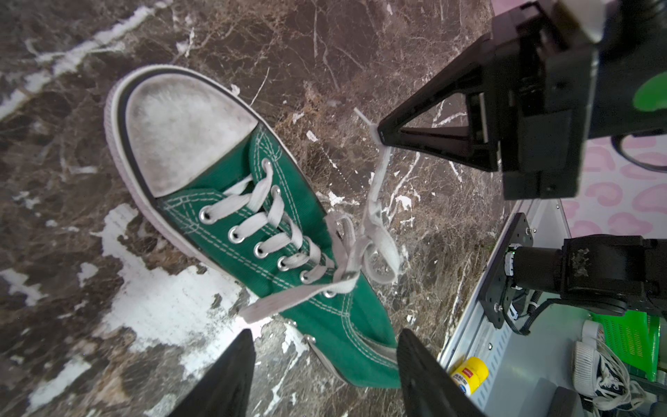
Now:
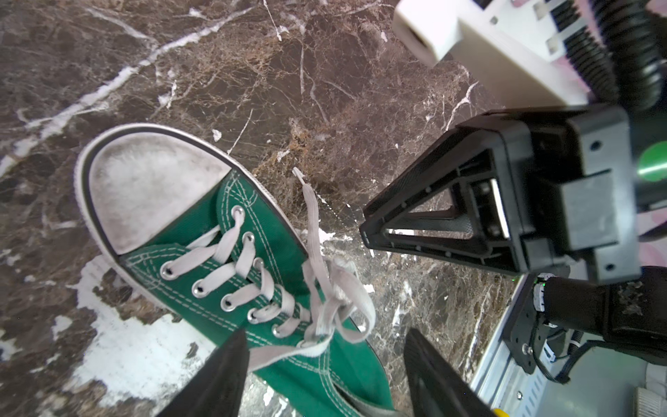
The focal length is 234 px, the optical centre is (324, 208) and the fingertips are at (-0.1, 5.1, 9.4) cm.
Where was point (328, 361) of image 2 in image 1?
[351, 304]
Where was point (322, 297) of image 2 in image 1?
[345, 248]
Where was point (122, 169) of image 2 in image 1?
[160, 109]
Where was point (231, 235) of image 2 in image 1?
[263, 185]
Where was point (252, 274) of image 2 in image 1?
[282, 223]
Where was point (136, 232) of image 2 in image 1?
[176, 174]
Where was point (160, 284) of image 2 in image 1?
[198, 228]
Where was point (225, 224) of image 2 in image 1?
[257, 175]
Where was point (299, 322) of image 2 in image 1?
[326, 268]
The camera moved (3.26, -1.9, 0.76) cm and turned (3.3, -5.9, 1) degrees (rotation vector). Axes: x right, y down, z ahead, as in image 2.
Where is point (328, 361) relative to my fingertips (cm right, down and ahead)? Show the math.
Same point in image 1: (351, 304)
Lens distortion: small
Corrected for the turn = (351, 304) rotated by (-3.3, 5.9, -1) degrees = (379, 321)
Shift in x = 379 - 328 = 51 px
Pixels from centre = 379 - 324 = 55 px
Depth = (focal length * move right - pixels from centre * move ahead) / shift = (234 * 3.26 - 55 * 0.76) / 51 = (762.84 - 41.8) / 51 = 721.04 / 51 = 14.1 cm
Right of the camera: about 0.3 cm
Down from the camera: about 8.6 cm
Offset = (right, down, depth) - fingertips = (0.3, 8.6, 14.1) - (-0.1, 5.1, 9.4) = (0.4, 3.5, 4.7) cm
Would the fingertips close on that exact spot? no
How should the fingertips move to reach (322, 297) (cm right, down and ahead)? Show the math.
Same point in image 1: (345, 248)
Lens distortion: small
Corrected for the turn = (345, 248) rotated by (-3.3, 5.9, -1) degrees = (371, 262)
Shift in x = 371 - 322 = 49 px
Pixels from centre = 371 - 324 = 47 px
Depth = (focal length * move right - pixels from centre * move ahead) / shift = (234 * 3.26 - 47 * 0.76) / 49 = (762.84 - 35.72) / 49 = 727.12 / 49 = 14.8 cm
Right of the camera: about -0.1 cm
Down from the camera: about 5.3 cm
Offset = (right, down, depth) - fingertips = (-0.1, 5.3, 14.8) - (-0.1, 5.1, 9.4) = (0.0, 0.2, 5.4) cm
Would the fingertips close on that exact spot? no
